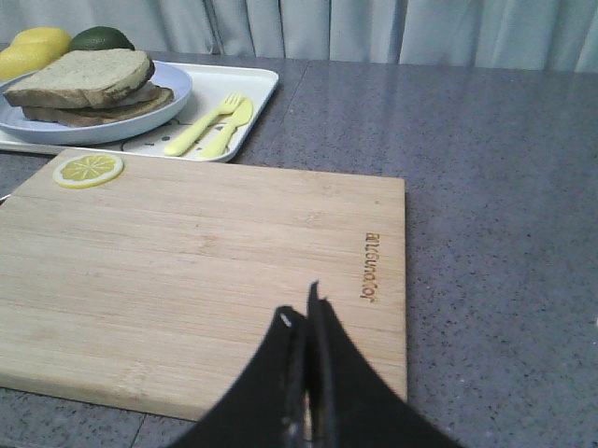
distance camera to the sandwich at (102, 105)	472 mm
closest to lens, the spot at (136, 152) or the spot at (152, 260)	the spot at (152, 260)
camera range to the bread at (79, 77)	490 mm
